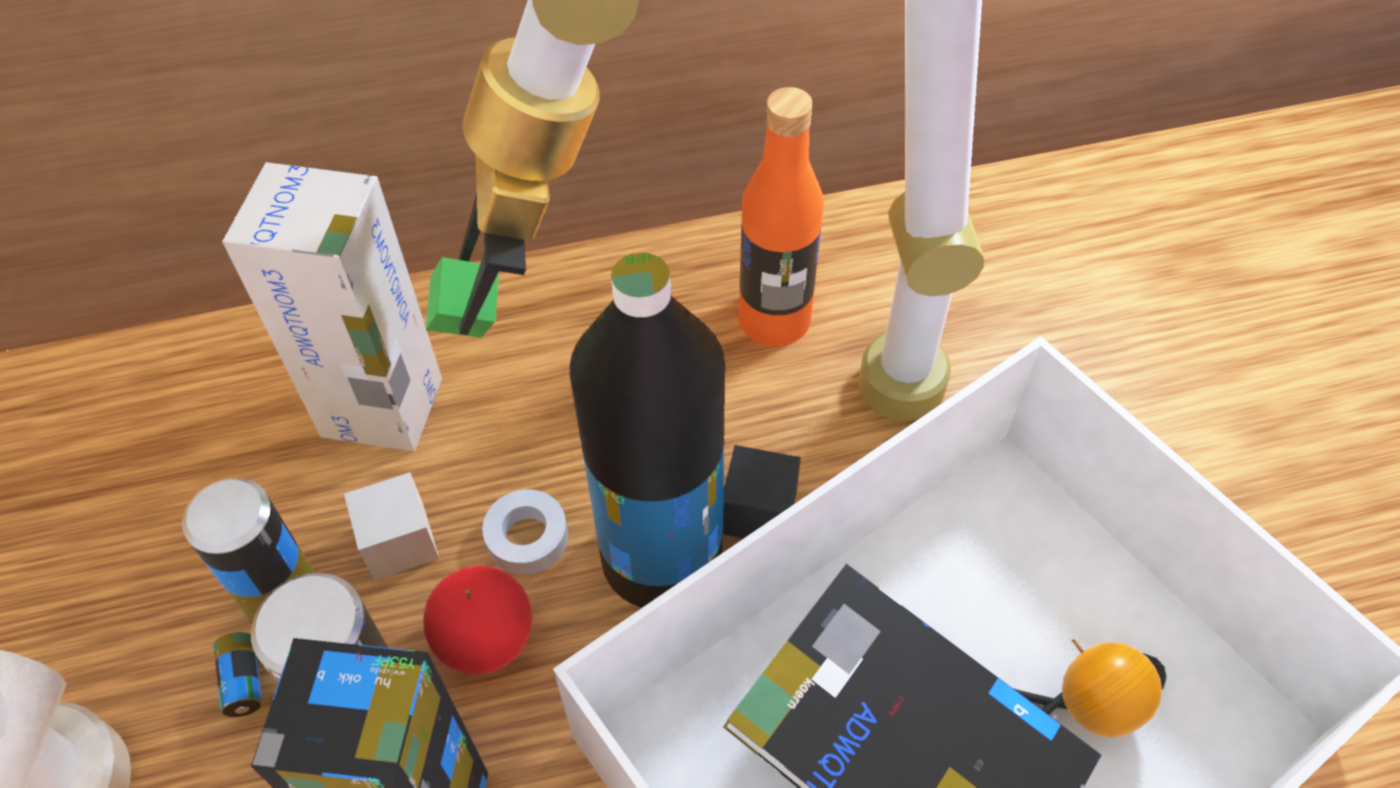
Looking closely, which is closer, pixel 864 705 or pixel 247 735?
pixel 864 705

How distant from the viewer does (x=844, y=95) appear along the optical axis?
1078mm

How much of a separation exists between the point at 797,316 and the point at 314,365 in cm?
36.7

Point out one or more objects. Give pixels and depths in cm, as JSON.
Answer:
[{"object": "bottle", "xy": [781, 227], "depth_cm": 85.2}, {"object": "book", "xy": [896, 707], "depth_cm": 70.6}]

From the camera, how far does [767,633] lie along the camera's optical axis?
0.821m

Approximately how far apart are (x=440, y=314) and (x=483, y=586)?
0.179 meters

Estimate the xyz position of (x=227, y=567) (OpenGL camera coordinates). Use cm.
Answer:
(-29.2, -10.7, -73.4)

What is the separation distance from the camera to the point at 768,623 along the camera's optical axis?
2.707 ft

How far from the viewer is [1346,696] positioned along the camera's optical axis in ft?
2.428

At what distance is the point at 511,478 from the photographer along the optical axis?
897mm

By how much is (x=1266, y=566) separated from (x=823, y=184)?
0.579 m

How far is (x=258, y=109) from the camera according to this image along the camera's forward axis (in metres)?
0.935

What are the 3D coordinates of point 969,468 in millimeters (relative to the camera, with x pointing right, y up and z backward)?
(204, -56, -895)

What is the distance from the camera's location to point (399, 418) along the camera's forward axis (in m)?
0.873

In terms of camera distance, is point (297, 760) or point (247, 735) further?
point (247, 735)

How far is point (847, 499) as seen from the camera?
0.784 meters

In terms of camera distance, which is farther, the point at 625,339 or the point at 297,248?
the point at 297,248

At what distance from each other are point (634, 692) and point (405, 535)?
192mm
